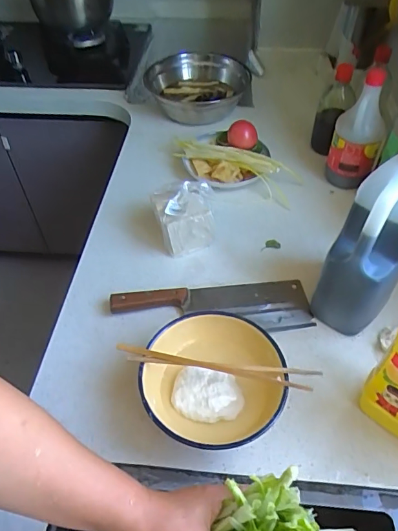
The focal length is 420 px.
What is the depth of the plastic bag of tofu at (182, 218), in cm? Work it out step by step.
Edges: (182, 182), (182, 256)
Physical size ≈ 12.3 cm
Size in the image = 256 − 182 = 74 px
Distance = focal length × physical size ÷ size in the image = 420 × 12.3 ÷ 74 = 69.8 cm
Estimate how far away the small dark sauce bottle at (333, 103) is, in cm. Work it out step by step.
Edges: (353, 66), (311, 147)
Physical size ≈ 18.4 cm
Size in the image = √((353 − 311)² + (147 − 66)²) = 91 px
Distance = focal length × physical size ÷ size in the image = 420 × 18.4 ÷ 91 = 84.9 cm
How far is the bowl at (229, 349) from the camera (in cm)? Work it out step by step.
Edges: (139, 391), (288, 391)
Physical size ≈ 18.6 cm
Size in the image = 288 − 139 = 149 px
Distance = focal length × physical size ÷ size in the image = 420 × 18.6 ÷ 149 = 52.4 cm
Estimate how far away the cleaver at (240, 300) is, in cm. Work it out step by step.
Edges: (111, 312), (307, 299)
Physical size ≈ 29.5 cm
Size in the image = √((307 − 111)² + (312 − 299)²) = 196 px
Distance = focal length × physical size ÷ size in the image = 420 × 29.5 ÷ 196 = 63.2 cm
